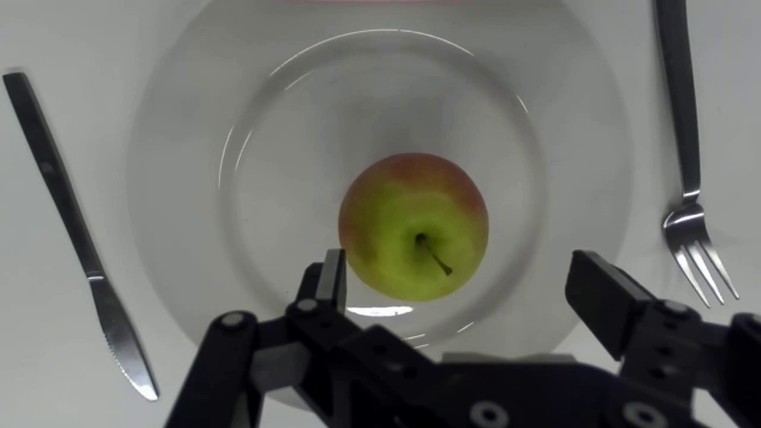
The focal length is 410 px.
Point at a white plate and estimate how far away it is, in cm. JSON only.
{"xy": [172, 179], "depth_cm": 20.4}
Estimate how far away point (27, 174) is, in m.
0.22
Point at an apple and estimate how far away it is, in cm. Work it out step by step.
Location: (412, 220)
Endpoints: (338, 227), (488, 227)
Apparent size = 488 - 338 = 150 px
Physical size ≈ 6.3 cm
Distance from the camera = focal length × physical size / apparent size = 410 × 6.3 / 150 = 17.2 cm
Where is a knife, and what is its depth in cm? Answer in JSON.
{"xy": [76, 232], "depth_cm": 22.9}
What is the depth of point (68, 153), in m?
0.22
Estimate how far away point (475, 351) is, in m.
0.24
